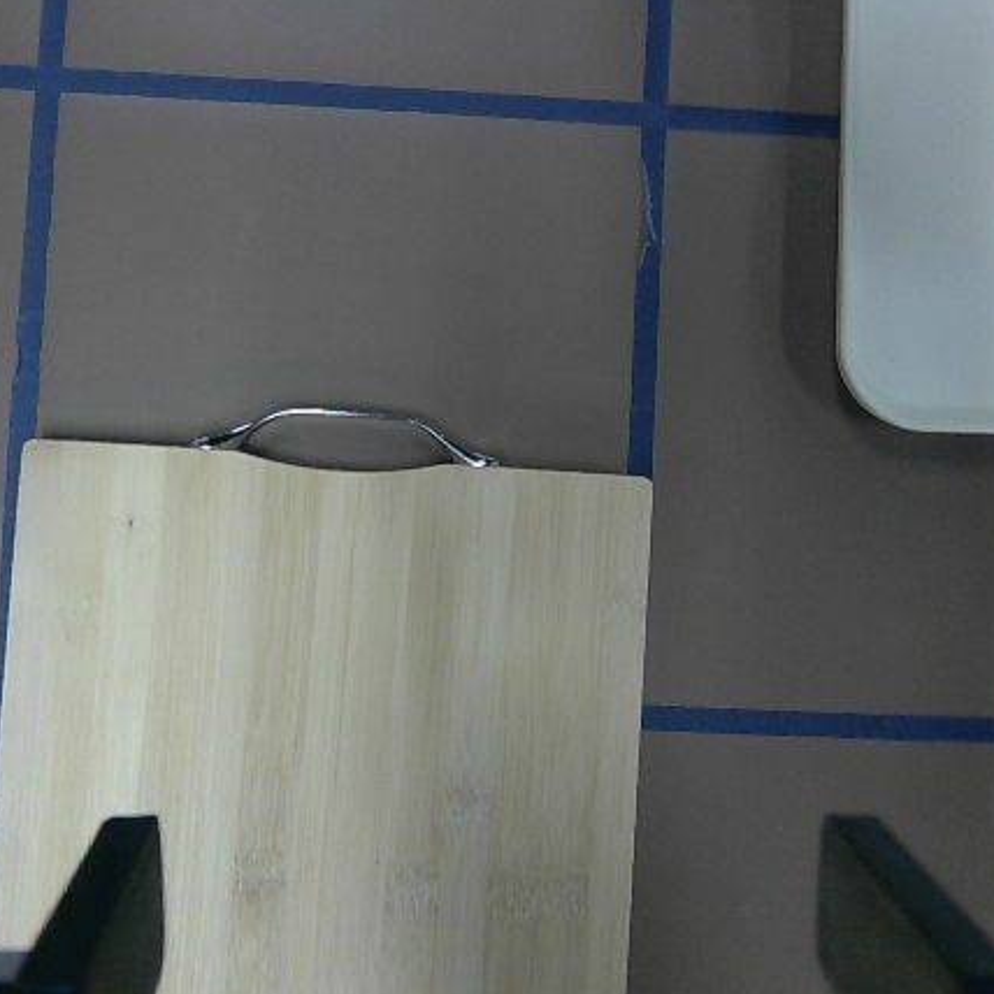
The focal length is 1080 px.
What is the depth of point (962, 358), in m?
0.427
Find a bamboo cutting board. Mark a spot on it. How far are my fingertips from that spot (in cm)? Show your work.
Where the fingertips would meet: at (482, 845), depth ≈ 16.0 cm
Bamboo cutting board: at (358, 681), depth ≈ 41.0 cm
Ahead = object depth - fingertip depth = 41.0 - 16.0 = 25.0 cm
Right of the fingertips ≈ -2.8 cm
Down from the fingertips ≈ 2.7 cm
Straight-line distance = √(ahead² + right² + down²) = √(25.0² + (-2.8)² + 2.7²) = 25.3 cm
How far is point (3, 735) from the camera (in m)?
0.406
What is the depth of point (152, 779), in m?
0.406
